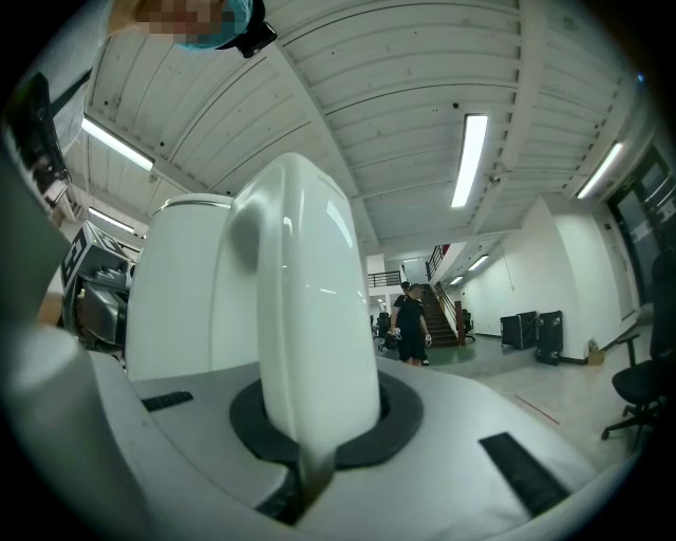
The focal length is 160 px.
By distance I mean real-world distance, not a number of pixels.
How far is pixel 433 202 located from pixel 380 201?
810 millimetres

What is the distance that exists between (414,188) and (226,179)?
7.957 feet

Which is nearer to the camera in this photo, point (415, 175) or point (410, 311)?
point (415, 175)

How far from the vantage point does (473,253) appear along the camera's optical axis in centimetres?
347.1

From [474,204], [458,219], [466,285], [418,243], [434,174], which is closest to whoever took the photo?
[434,174]

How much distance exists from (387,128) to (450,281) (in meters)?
4.776

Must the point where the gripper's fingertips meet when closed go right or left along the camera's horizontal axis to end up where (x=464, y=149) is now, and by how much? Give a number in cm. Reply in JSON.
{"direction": "right", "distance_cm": 102.8}

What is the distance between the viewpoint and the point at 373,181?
1.771 meters

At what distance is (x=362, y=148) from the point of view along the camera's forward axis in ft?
4.470

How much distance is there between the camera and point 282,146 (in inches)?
52.07

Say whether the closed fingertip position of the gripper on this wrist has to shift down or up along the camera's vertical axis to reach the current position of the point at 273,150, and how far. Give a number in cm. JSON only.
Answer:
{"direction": "up", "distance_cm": 131.2}

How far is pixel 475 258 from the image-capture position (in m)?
3.569

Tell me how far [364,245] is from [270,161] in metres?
2.327

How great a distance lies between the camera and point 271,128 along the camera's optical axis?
112.5 centimetres

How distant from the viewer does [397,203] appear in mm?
2132

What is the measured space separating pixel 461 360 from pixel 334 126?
13.308 feet

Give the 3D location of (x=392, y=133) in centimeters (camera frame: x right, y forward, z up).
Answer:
(52.3, 117.7, 130.2)

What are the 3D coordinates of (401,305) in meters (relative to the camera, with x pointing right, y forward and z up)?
(0.968, 2.242, -0.513)

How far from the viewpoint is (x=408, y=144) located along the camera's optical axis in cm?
125.9

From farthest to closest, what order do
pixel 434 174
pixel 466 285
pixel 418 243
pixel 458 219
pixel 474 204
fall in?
pixel 466 285 > pixel 418 243 > pixel 458 219 > pixel 474 204 > pixel 434 174

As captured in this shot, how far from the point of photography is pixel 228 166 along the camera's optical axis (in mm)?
1446

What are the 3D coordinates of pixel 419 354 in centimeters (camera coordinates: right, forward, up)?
(122.8, 204.3, -123.0)

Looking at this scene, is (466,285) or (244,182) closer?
(244,182)

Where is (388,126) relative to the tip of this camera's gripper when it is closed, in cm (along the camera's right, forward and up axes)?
(47.3, 100.4, 137.6)

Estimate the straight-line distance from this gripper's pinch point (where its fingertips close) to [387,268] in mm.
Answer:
5576

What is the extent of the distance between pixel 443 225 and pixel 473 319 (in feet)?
11.789

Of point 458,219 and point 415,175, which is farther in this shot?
point 458,219
